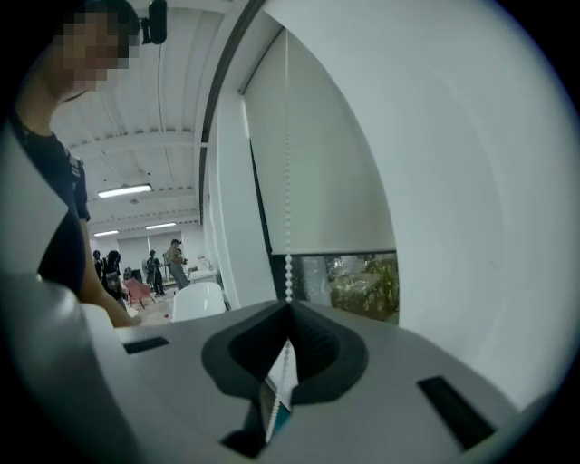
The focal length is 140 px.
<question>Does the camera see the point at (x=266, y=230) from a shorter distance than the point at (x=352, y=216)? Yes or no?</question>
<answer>no</answer>
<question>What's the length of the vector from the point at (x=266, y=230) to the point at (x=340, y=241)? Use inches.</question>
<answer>Around 20.9 in.</answer>
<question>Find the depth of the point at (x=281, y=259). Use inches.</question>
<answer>35.1 in from the camera.</answer>
